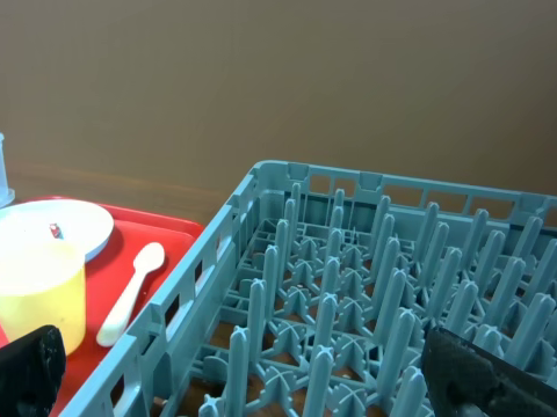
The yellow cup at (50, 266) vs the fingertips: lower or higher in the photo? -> higher
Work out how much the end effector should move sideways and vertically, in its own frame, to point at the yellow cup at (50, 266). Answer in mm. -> 163 left and 105 down
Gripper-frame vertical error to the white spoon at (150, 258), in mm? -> 166 down
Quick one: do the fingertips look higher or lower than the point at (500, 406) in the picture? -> higher
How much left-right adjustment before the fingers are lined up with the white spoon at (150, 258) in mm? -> 111 left
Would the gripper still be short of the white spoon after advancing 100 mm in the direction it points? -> yes
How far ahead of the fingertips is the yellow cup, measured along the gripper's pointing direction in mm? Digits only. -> 192
